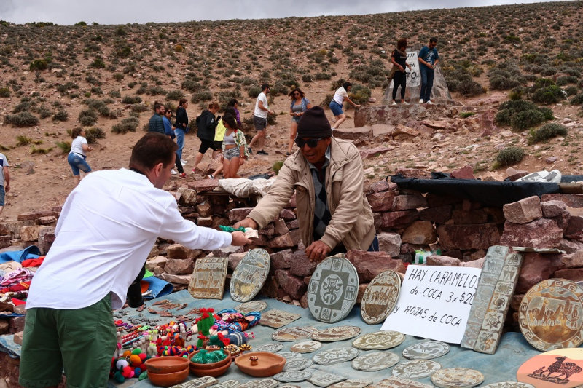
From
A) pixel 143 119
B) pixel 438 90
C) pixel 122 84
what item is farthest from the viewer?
pixel 122 84

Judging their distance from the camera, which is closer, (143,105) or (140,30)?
(143,105)

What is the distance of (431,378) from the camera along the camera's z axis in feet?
10.2

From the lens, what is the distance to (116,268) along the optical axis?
2982 millimetres

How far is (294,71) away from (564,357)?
29.4 metres

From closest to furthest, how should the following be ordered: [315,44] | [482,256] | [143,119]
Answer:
[482,256]
[143,119]
[315,44]

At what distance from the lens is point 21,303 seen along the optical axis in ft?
18.5

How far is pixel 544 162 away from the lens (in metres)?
10.0

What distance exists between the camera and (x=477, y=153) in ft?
36.7

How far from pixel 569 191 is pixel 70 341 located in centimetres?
516

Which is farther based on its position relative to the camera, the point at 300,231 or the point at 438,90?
the point at 438,90

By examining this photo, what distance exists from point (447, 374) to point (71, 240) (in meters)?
2.34

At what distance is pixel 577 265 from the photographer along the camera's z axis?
379 cm

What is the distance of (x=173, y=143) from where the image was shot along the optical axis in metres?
3.28

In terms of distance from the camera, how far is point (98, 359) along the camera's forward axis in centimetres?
294

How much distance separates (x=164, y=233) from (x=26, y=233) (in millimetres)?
7111

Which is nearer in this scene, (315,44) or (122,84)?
(122,84)

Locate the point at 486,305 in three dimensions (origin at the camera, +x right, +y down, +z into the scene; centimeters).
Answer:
(137, 78, 361)

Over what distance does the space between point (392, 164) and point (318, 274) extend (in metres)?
7.01

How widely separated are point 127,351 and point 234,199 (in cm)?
462

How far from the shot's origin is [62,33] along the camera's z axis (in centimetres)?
3850

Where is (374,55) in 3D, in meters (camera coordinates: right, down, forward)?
(5.61, -9.32, 34.62)

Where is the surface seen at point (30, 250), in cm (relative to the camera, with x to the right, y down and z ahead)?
(-426, 92, 839)
